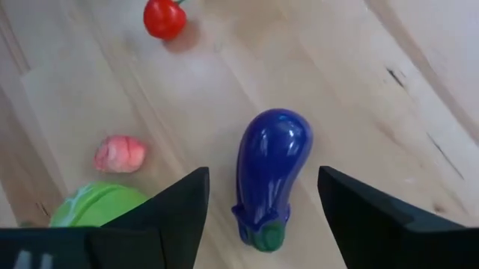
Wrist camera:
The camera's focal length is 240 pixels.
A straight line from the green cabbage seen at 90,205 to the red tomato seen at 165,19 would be 0.111 meters long.
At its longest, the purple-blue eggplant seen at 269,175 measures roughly 0.071 meters.
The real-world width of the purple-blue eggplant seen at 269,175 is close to 0.029 meters.
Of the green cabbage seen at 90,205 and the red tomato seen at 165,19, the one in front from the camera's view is the green cabbage.
